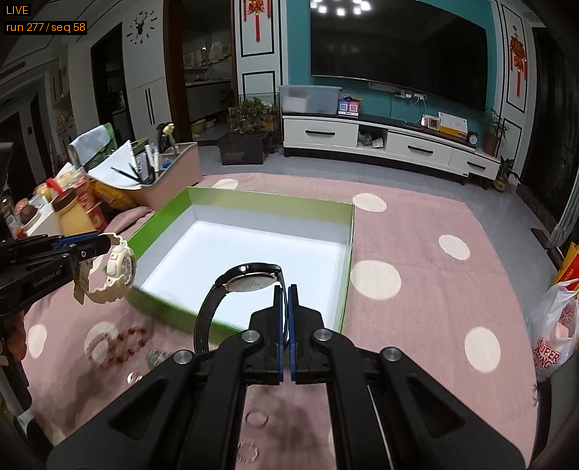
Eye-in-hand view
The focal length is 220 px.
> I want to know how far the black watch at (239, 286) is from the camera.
That's 5.0 inches.
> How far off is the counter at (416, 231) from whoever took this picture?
14.0 inches, roughly.
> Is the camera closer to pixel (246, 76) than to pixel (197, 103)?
Yes
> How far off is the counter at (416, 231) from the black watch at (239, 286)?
Looks like 13.9 inches.
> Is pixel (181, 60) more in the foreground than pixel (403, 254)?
No
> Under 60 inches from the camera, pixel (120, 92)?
No
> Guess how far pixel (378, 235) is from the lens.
13.9 inches from the camera.
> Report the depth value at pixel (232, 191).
Roughly 13.0 inches.
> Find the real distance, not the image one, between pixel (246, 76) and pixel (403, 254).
Straight line: 83.5 inches.
